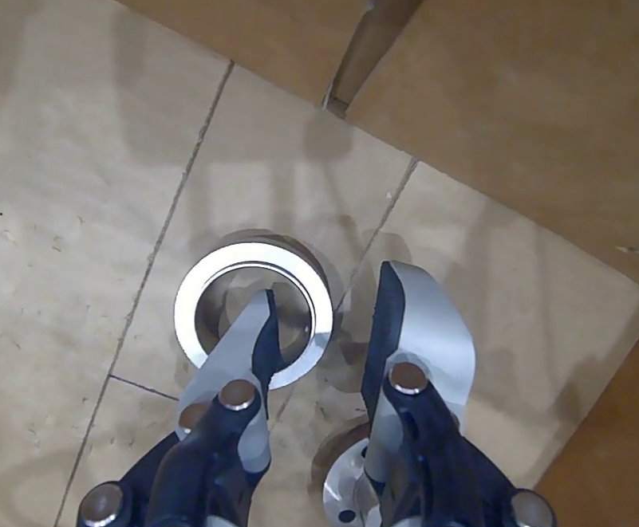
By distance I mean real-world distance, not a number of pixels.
<question>Let me check the distance from point (467, 356) to point (402, 481). No need to be exact. Don't use digits.</question>
<answer>Three centimetres.</answer>
<question>From this vantage point, how far off is point (402, 481)? No need to be exact. Don't use digits.</question>
<answer>Seven centimetres.</answer>
<question>How far is point (393, 397) from where the picture was taken? No need to be exact. Don't use digits.</question>
<answer>Eight centimetres.</answer>
<question>Which object lies further away from the lens, point (405, 301) or point (440, 441)?</question>
<answer>Point (405, 301).</answer>
<question>From the camera, how far is point (467, 356)? No need to be exact. Don't use digits.</question>
<answer>Nine centimetres.</answer>
<question>Using depth, how far is point (462, 369) from point (393, 397)? No need to be exact. Don't use digits.</question>
<answer>Two centimetres.</answer>
